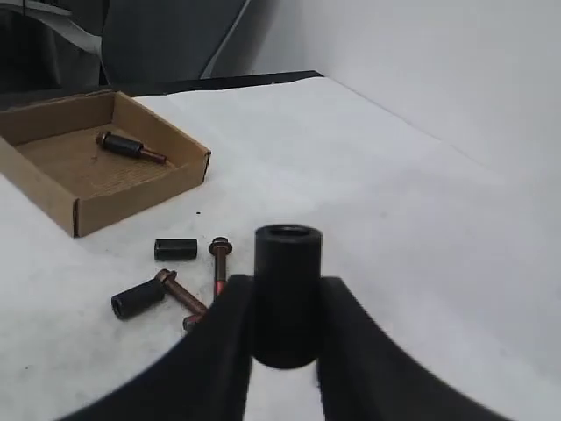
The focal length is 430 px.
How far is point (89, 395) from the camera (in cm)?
25.9
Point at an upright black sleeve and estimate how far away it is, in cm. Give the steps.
Location: (287, 299)
Endpoints: (286, 368), (288, 225)
Size in pixels = √((288 - 286)² + (368 - 225)²) = 143 px
Physical size ≈ 3.6 cm
Depth = focal length · physical size / size in pixels = 430 · 3.6 / 143 = 10.8 cm
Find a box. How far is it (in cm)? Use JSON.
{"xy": [53, 210], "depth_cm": 35.9}
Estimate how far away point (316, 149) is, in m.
0.591
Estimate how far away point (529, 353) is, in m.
0.378
